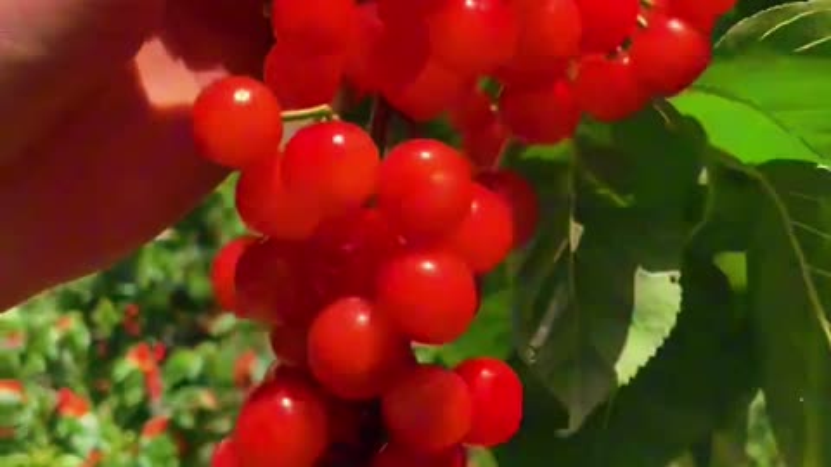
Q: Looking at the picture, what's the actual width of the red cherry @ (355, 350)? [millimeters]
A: About 19 millimeters, judging by the image.
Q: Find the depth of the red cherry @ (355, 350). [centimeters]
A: The camera is 46.1 centimeters from the red cherry @ (355, 350).
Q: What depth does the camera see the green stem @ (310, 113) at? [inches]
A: It's roughly 19.1 inches from the lens.
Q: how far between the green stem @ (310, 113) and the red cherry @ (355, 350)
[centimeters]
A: That's roughly 5.3 centimeters.
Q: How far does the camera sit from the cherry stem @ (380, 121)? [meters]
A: Roughly 0.493 meters.
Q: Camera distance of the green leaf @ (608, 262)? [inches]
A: It's about 21.5 inches away.
